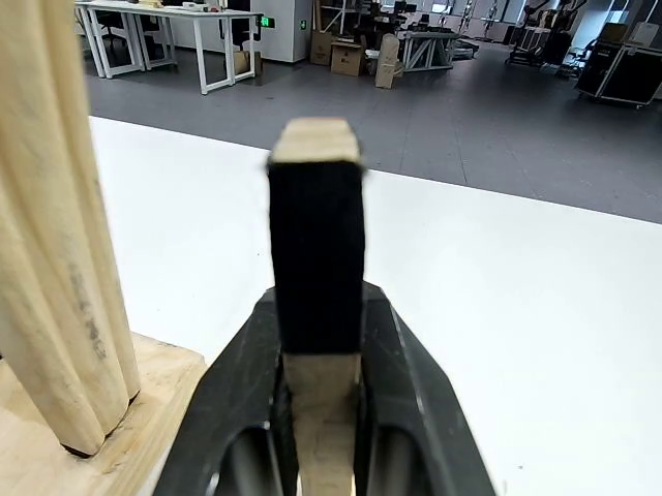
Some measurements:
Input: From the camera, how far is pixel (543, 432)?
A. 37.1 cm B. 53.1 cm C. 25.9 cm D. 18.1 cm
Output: D. 18.1 cm
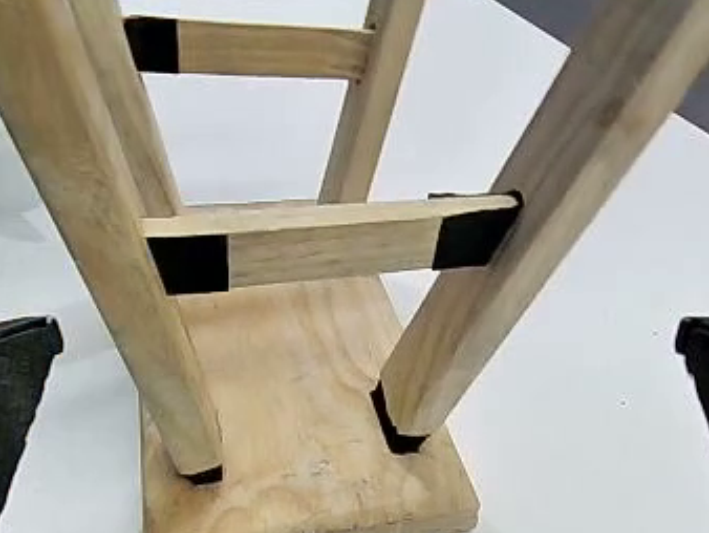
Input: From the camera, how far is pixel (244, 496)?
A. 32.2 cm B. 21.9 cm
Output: B. 21.9 cm
